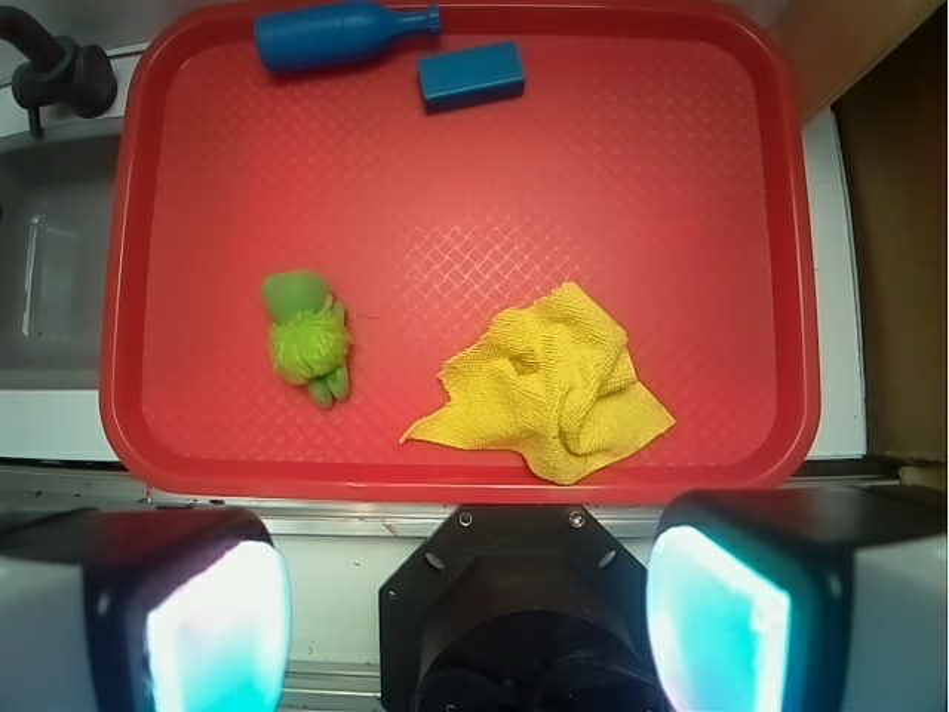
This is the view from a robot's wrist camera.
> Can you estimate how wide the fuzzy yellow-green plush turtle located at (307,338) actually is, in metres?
Best guess: 0.045 metres.
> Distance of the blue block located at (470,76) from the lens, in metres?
Depth: 0.295 metres.
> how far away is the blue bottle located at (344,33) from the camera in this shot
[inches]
The camera is 11.4 inches from the blue bottle located at (344,33).
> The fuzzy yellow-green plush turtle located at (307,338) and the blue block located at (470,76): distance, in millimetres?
roughly 189 millimetres
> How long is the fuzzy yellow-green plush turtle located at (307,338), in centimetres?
I'd guess 7.9 centimetres.
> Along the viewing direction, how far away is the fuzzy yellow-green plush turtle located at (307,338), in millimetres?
267 millimetres, roughly.
